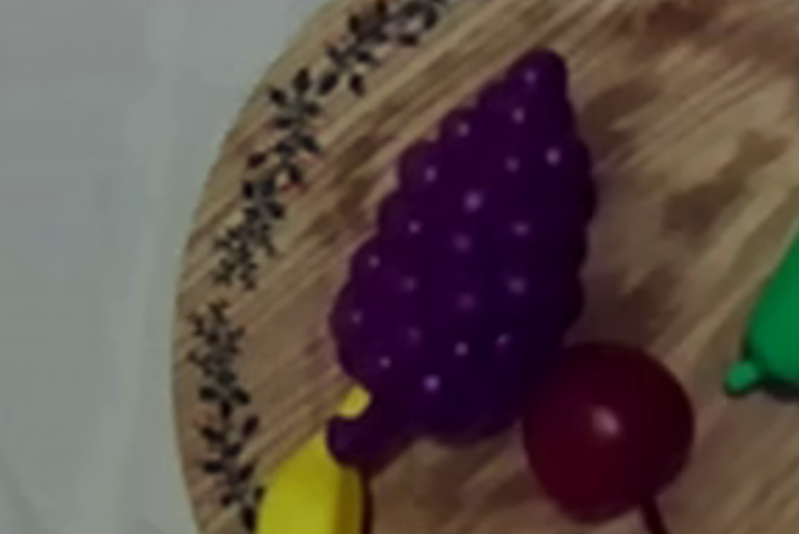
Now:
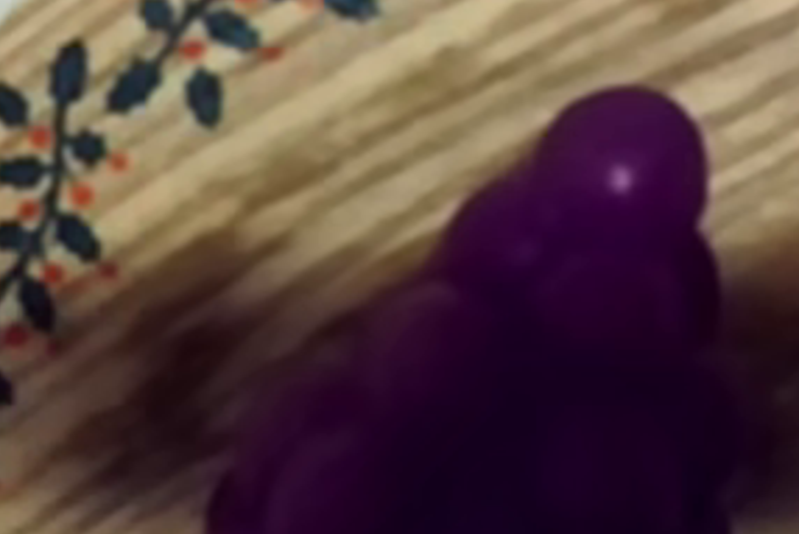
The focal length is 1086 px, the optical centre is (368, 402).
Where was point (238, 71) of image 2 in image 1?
[369, 72]
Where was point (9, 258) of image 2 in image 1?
[281, 157]
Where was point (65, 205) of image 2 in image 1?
[304, 133]
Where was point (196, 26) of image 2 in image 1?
[351, 57]
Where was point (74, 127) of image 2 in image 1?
[306, 102]
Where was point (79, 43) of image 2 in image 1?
[305, 68]
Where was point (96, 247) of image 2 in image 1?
[317, 147]
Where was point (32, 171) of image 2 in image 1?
[288, 122]
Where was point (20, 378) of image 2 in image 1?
[288, 205]
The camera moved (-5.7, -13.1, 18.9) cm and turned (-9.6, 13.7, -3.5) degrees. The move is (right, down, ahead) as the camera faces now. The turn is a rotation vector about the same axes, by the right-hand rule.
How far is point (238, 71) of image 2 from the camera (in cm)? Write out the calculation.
In image 1: (369, 72)
Lens distortion: too large to triangulate
Estimated depth ≈ 14.4 cm
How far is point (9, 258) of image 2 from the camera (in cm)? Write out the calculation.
In image 1: (281, 157)
Lens distortion: too large to triangulate
Estimated depth ≈ 15.1 cm
